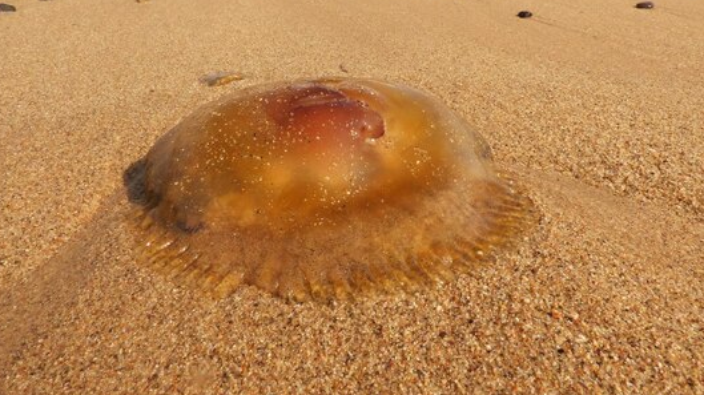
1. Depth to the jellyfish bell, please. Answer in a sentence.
Seen from the camera, the jellyfish bell lies at a depth of 34.8 centimeters.
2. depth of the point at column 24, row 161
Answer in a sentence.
In this image, the depth of the point at column 24, row 161 is roughly 38.1 centimeters.
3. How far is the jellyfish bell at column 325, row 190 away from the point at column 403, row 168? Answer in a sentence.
In the real scene, the jellyfish bell at column 325, row 190 and the point at column 403, row 168 are separated by 4.0 centimeters, point to point.
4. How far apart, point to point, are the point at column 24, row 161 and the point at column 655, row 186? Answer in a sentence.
The Euclidean distance from the point at column 24, row 161 to the point at column 655, row 186 measures 33.2 centimeters.
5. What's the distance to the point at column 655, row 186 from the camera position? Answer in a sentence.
Looking through the camera, the point at column 655, row 186 is about 36.8 centimeters away.
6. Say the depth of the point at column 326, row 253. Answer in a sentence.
The distance from the camera to the point at column 326, row 253 comes out to 34.5 centimeters.
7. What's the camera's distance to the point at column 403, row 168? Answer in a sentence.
The image puts the point at column 403, row 168 at a depth of 35.3 centimeters.
